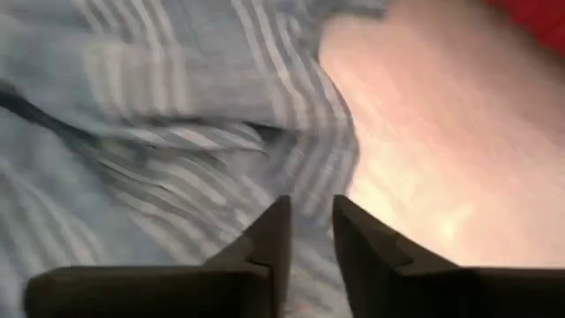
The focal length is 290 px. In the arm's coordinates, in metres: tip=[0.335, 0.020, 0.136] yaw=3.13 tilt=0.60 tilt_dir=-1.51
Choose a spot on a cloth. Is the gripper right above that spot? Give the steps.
Cloth: at (195, 126)
Going straight down, the gripper lands at: (304, 220)
Gap right in the image ≈ -0.096 m
Gap up in the image ≈ 0.081 m
Image right, in the arm's axes = (cos(yaw), sin(yaw)) = (cos(3.13), sin(3.13)) = (-1.000, 0.012)
Image up, in the arm's axes = (-sin(yaw), cos(yaw)) = (-0.012, -1.000)
Move = gap right × image right + gap up × image up = -0.096 × (-1.000, 0.012) + 0.081 × (-0.012, -1.000) = (0.095, -0.082) m
New position = tip + move = (0.335, 0.020) + (0.095, -0.082) = (0.430, -0.062) m
Distance to move = √(0.095² + (-0.082)²) = 0.125 m
Lined up (within 0.02 m)? 0.125 ≥ 0.02, so no
